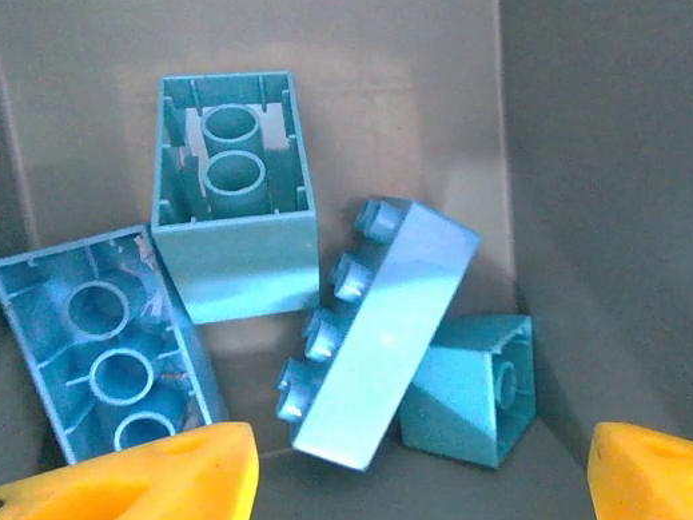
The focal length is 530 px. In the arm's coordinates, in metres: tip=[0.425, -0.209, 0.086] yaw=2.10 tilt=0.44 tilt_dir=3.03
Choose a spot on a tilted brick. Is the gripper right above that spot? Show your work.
Tilted brick: pixel (395, 321)
Where the gripper would land: (386, 392)
Gap right in the picture ≈ 0.002 m
Gap up in the picture ≈ 0.016 m
Picture right, in the arm's axes = (cos(yaw), sin(yaw)) = (cos(2.10), sin(2.10)) = (-0.505, 0.863)
Picture up, in the arm's axes = (-sin(yaw), cos(yaw)) = (-0.863, -0.505)
Move = gap right × picture right + gap up × picture up = 0.002 × (-0.505, 0.863) + 0.016 × (-0.863, -0.505) = (-0.015, -0.006) m
Goal = tip + move = (0.425, -0.209) + (-0.015, -0.006) = (0.410, -0.215) m
Distance to move = √((-0.015)² + (-0.006)²) = 0.016 m
Lined up (within 0.02 m)? 0.016 < 0.02, so yes
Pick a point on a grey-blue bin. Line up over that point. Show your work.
Grey-blue bin: pixel (649, 135)
Where the gripper would land: (386, 392)
Gap right in the picture ≈ 0.043 m
Gap up in the picture ≈ 0.056 m
Picture right, in the arm's axes = (cos(yaw), sin(yaw)) = (cos(2.10), sin(2.10)) = (-0.505, 0.863)
Picture up, in the arm's axes = (-sin(yaw), cos(yaw)) = (-0.863, -0.505)
Move = gap right × picture right + gap up × picture up = 0.043 × (-0.505, 0.863) + 0.056 × (-0.863, -0.505) = (-0.070, 0.009) m
Goal = tip + move = (0.425, -0.209) + (-0.070, 0.009) = (0.355, -0.200) m
Distance to move = √((-0.070)² + 0.009²) = 0.071 m
Lined up to begin with (within 0.02 m)? 0.071 ≥ 0.02, so no
